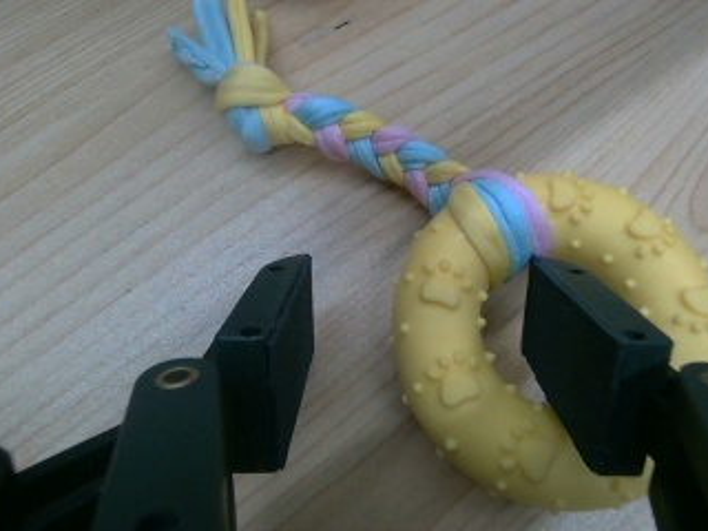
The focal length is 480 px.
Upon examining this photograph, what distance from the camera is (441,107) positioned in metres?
0.13

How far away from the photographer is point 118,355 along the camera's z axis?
4.52 inches

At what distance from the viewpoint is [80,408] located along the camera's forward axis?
0.11 meters

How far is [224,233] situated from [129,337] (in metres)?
0.03

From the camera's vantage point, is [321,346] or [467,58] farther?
[467,58]

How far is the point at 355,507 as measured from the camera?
0.10m

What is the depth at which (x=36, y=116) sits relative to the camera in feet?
0.45

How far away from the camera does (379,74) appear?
0.450 ft

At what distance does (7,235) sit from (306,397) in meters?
0.09

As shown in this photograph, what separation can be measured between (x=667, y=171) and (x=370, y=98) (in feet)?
0.27

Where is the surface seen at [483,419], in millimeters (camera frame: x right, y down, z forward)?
(24, 28, 87)

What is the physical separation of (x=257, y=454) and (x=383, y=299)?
0.05 meters

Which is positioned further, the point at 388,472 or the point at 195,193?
the point at 195,193

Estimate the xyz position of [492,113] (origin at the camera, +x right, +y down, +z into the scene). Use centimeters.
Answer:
(3.8, -4.2, 13.2)

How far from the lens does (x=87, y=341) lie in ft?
0.38

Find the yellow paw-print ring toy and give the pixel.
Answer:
(481, 399)

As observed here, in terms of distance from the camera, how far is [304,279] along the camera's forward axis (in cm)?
8.9

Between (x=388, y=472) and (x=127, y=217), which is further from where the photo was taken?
(x=127, y=217)
